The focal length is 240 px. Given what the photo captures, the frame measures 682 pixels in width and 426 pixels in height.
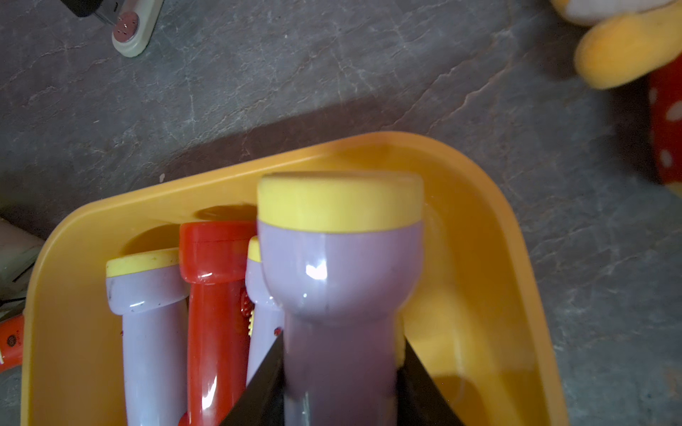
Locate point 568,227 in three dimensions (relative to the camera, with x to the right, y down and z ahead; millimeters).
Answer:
(132, 10, 136)

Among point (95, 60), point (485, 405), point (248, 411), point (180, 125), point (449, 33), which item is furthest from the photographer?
point (95, 60)

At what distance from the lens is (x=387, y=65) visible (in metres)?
0.17

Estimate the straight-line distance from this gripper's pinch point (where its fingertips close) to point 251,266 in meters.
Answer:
0.06

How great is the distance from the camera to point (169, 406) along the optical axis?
0.465 feet

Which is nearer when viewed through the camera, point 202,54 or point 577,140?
point 577,140

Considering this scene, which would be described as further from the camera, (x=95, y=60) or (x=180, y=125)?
(x=95, y=60)

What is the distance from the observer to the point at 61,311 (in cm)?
13.7

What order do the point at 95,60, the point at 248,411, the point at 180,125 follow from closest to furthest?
the point at 248,411
the point at 180,125
the point at 95,60

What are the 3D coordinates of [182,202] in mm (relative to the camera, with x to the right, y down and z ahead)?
(-83, -4, 129)

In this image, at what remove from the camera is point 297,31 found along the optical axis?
18.9 centimetres

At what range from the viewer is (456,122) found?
15.6 cm

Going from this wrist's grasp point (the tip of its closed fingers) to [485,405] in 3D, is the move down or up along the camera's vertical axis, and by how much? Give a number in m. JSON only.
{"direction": "down", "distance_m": 0.046}

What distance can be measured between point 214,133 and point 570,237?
0.825 feet

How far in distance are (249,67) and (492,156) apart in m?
0.19

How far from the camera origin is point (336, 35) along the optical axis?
181 millimetres

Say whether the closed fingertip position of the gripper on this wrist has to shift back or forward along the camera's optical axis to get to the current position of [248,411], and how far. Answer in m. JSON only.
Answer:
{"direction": "back", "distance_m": 0.035}

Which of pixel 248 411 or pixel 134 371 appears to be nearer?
pixel 248 411

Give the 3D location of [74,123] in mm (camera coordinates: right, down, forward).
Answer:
(-255, -78, 232)

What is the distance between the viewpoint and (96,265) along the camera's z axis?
0.15 meters

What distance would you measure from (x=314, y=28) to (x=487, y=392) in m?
0.25

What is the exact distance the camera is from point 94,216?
13.0 cm

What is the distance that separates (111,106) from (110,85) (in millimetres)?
21

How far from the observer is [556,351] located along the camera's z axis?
0.13m

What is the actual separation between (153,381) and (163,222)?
87 millimetres

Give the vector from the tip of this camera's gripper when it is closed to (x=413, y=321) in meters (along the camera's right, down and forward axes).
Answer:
(0.046, 0.013, 0.051)

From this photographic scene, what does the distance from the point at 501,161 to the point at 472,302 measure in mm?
82
